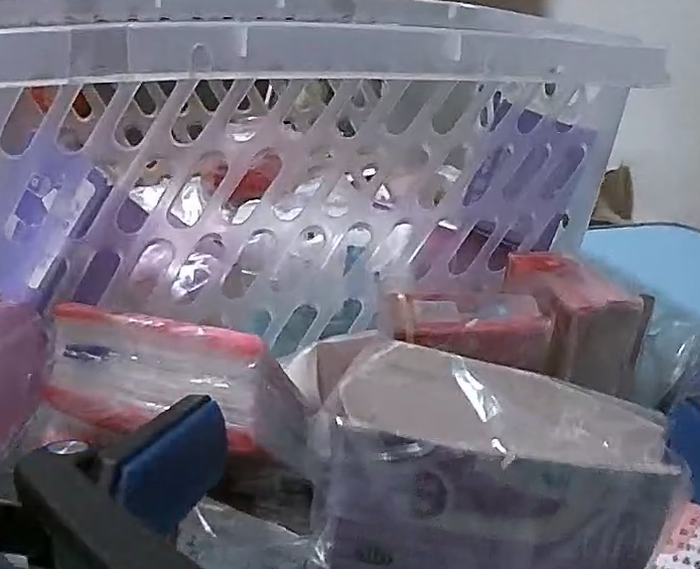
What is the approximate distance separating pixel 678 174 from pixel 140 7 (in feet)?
2.782

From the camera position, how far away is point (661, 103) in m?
0.986

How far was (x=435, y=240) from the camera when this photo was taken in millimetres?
259

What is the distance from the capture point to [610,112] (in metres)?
0.264

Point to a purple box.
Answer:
(499, 477)

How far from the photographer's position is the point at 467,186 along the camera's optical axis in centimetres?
25.3

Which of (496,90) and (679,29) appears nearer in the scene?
(496,90)

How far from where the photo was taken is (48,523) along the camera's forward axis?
0.286 ft

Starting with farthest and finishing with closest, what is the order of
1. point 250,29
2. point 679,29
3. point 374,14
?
point 679,29 → point 374,14 → point 250,29

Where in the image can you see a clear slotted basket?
(267, 125)

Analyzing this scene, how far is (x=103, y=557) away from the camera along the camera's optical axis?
0.249 feet

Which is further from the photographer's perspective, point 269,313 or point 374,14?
point 374,14

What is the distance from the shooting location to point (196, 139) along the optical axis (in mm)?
212

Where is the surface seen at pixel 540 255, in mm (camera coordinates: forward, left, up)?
(244, -63, 9)

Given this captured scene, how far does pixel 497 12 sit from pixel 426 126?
17.9 centimetres

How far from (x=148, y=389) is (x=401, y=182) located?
0.373 ft

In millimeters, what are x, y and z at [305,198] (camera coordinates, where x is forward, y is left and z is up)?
(235, 14, 27)

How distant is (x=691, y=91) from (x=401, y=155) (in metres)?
0.846

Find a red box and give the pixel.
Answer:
[579,306]

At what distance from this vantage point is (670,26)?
3.088ft
